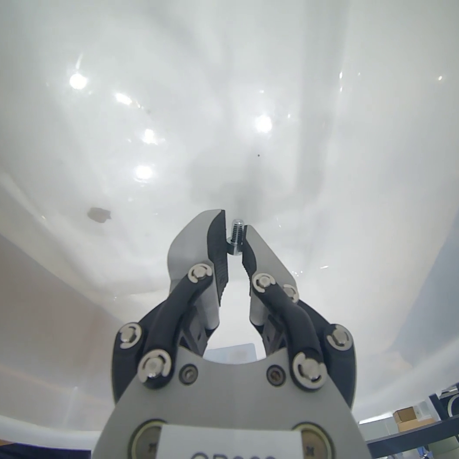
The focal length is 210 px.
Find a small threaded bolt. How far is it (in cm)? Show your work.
Pixel: (236, 239)
Endpoints: (233, 254), (237, 219)
Size in the image = √((237 − 233)² + (254 − 219)²) = 35 px
True size ≈ 2.3 cm
Depth = focal length × true size ÷ size in the image = 210 × 2.3 ÷ 35 = 13.8 cm
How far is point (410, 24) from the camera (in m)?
0.078
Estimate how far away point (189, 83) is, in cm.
9.4
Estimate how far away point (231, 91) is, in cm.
9.6
